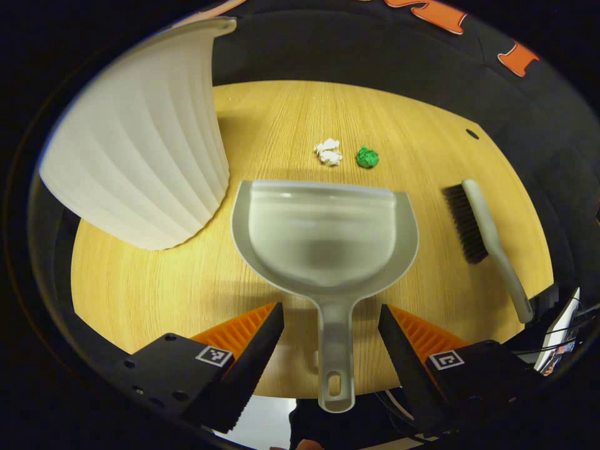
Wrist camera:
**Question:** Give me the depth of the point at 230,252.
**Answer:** 9.0 inches

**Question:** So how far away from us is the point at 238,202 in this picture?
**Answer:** 8.7 inches

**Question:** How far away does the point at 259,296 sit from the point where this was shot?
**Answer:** 8.1 inches

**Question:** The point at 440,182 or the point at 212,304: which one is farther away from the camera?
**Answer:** the point at 440,182

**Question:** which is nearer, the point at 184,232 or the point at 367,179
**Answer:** the point at 184,232

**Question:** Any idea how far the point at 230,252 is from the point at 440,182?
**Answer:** 14.2 inches

